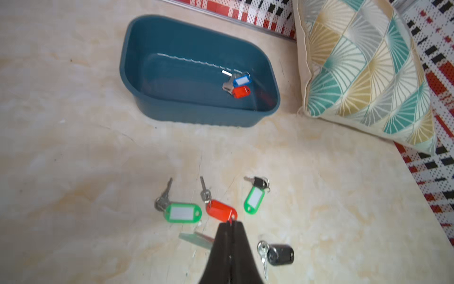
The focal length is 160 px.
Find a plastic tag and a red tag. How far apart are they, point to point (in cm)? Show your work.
Plastic tag: pixel (180, 212), depth: about 21.4 cm
Red tag: pixel (220, 211), depth: about 23.1 cm
Difference across the image: about 5.2 cm
Depth difference = 23.1 - 21.4 = 1.7 cm
Distance = sqrt(difference across the image^2 + depth difference^2) = sqrt(5.2^2 + 1.7^2) = 5.5 cm
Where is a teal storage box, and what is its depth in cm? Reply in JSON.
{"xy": [177, 56], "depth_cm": 31.3}
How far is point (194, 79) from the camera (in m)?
0.32
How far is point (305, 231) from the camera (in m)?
0.27
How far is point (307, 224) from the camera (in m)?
0.28
